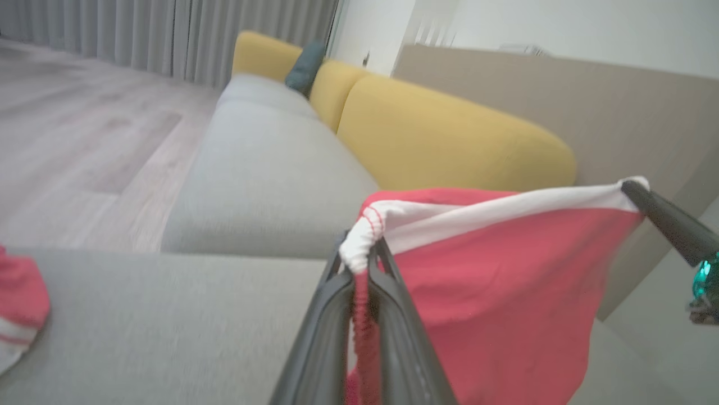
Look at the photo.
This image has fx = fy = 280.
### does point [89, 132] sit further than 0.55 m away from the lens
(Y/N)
Y

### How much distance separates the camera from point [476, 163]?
64.4 cm

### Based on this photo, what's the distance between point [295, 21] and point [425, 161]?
321.9 cm

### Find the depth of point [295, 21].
309.3 cm

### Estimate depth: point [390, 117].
103.8 cm

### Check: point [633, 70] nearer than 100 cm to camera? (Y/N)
Y

